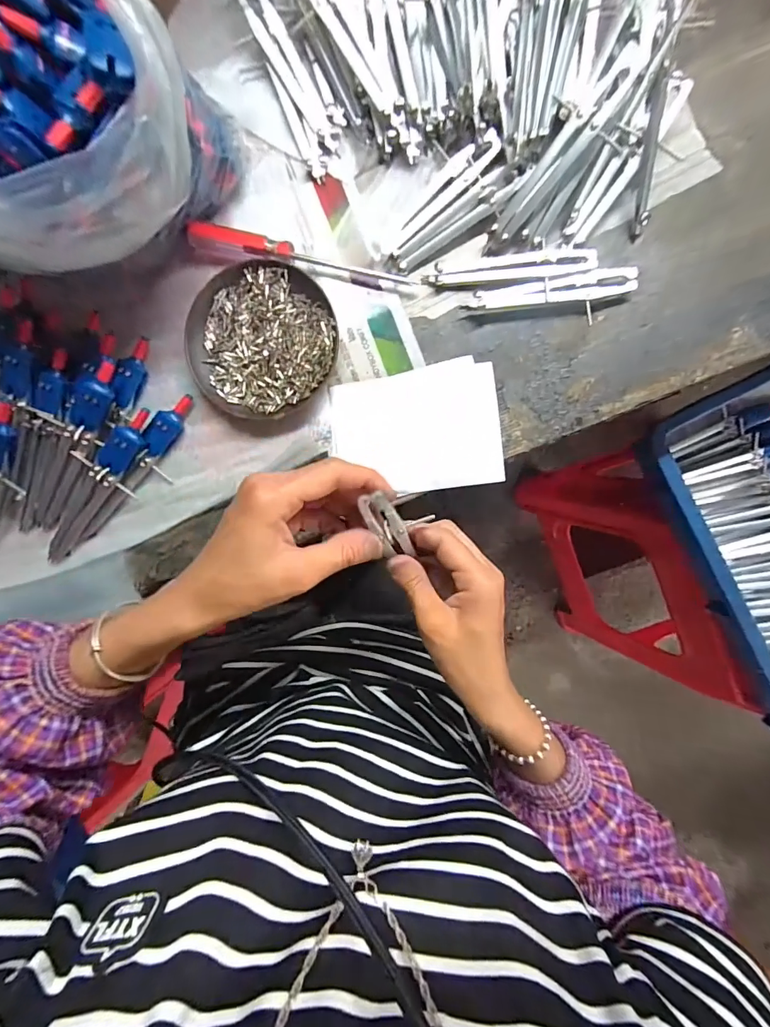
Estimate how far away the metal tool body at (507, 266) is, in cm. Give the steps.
Opposite edges: (422, 279), (597, 258)
Physical size ~ 13.3 cm
Size in pixels = sqrt((597 - 422)**2 + (279 - 258)**2) = 176 px
Focal length ~ 430 px
Distance from the camera = focal length * physical size / size in pixels = 430 * 13.3 / 176 = 32.5 cm
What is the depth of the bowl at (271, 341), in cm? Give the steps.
Opposite edges: (261, 261), (261, 421)
Physical size ~ 12.5 cm
Size in pixels = 421 - 261 = 160 px
Distance from the camera = focal length * physical size / size in pixels = 430 * 12.5 / 160 = 33.6 cm
